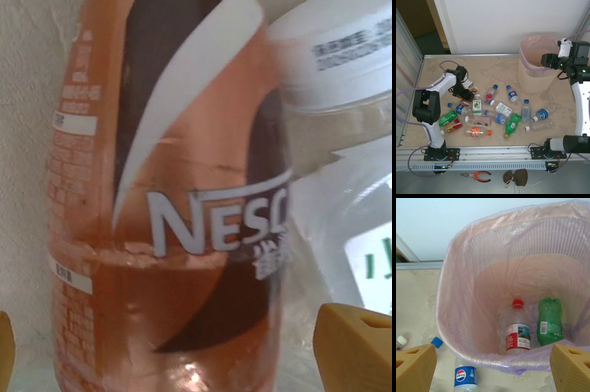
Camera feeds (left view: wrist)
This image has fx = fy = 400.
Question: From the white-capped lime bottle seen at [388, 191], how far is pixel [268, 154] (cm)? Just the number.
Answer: 4

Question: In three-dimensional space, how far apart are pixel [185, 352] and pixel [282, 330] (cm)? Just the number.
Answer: 10

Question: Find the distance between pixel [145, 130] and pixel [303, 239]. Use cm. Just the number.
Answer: 10

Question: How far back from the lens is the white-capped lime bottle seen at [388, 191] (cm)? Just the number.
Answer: 10

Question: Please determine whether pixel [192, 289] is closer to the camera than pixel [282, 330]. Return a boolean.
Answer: true

